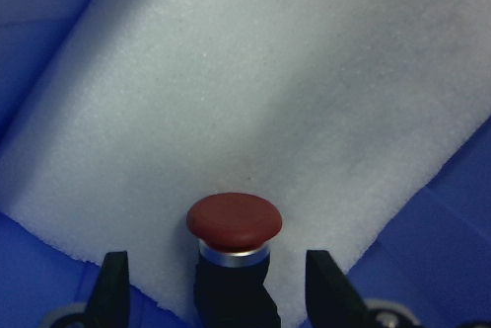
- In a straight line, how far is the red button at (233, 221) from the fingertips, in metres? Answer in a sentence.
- The red button at (233, 221) is located 0.03 m from the end effector's fingertips.
